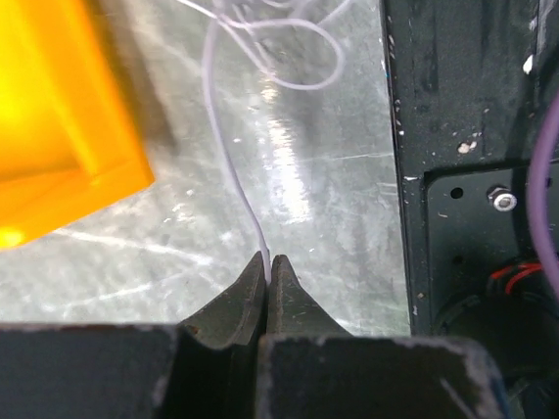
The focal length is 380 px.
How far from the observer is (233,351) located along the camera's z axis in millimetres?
56

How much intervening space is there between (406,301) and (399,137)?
0.104 meters

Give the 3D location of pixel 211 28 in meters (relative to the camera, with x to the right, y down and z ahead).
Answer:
(-0.033, -0.088, 0.187)

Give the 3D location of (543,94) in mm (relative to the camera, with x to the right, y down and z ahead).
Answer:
(120, -52, 170)

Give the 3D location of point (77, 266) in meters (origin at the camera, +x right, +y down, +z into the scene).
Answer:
(-0.140, 0.040, 0.268)

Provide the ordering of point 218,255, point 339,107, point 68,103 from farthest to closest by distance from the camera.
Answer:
point 218,255 > point 339,107 > point 68,103

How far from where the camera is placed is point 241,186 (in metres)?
0.221

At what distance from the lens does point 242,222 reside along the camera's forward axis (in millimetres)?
231

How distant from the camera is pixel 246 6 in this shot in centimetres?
18.1

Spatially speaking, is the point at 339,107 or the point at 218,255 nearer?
the point at 339,107

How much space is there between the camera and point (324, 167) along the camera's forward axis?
207 mm

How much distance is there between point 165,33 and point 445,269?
19.5 cm

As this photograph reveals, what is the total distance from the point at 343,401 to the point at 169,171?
0.209 meters

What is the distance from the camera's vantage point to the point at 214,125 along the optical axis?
0.682ft

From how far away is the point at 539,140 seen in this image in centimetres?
16.1

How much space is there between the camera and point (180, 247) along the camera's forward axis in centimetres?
24.6

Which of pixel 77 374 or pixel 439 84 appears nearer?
pixel 77 374

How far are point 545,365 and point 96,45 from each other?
9.49 inches

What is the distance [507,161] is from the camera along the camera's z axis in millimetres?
186

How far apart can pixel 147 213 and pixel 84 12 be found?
0.372 feet

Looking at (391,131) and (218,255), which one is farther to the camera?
(218,255)

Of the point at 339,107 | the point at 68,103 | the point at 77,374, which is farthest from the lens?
the point at 339,107

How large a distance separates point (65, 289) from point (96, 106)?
16.4cm
